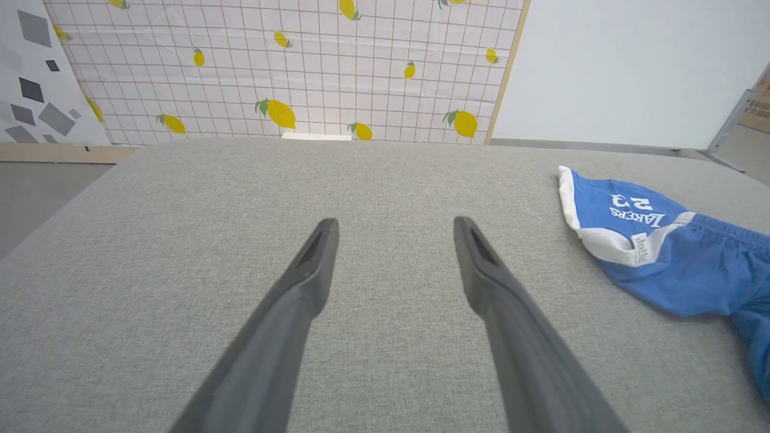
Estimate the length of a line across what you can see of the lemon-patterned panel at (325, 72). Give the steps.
Real size ≈ 124.8 cm
Edge pixels: (74, 72), (505, 72)
Size in pixels = 505 - 74 = 431 px
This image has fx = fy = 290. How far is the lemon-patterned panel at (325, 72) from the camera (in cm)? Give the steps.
Distance from the camera = focal length × real size / size in pixels = 290 × 124.8 / 431 = 84.0 cm
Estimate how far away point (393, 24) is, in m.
0.78
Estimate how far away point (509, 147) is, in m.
0.48
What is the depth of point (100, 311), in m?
0.21
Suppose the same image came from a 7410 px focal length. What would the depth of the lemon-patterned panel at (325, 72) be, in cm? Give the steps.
Distance from the camera = focal length × real size / size in pixels = 7410 × 124.8 / 431 = 2145.6 cm
